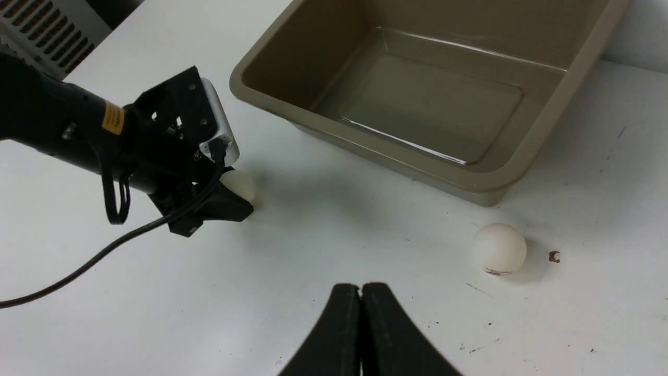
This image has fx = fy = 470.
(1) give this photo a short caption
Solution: robot gripper, white balls and an empty bin
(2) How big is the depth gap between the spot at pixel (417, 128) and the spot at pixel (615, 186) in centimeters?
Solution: 9.4
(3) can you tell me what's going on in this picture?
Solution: a black robot gripper on the left is at a white ball on a scuffed white table, with another white ball to the right and an empty grey-brown bin behind them.
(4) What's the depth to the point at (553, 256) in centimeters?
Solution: 37.6
